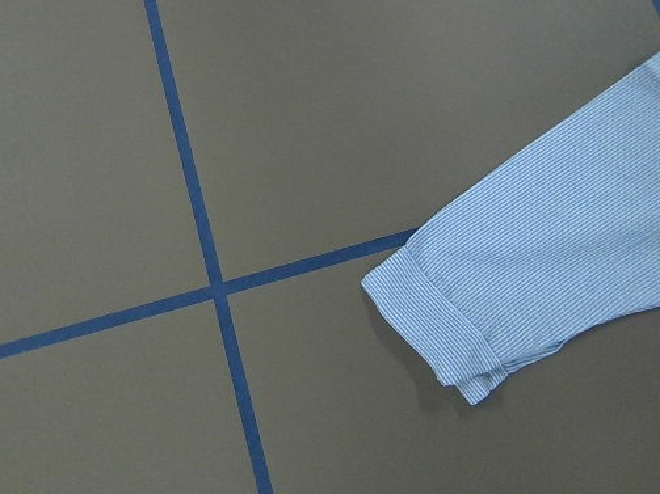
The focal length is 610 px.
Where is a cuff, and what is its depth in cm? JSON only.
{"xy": [423, 316], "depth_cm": 43.5}
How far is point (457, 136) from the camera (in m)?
0.475
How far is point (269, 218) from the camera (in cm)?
46.5
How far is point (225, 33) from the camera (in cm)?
50.1
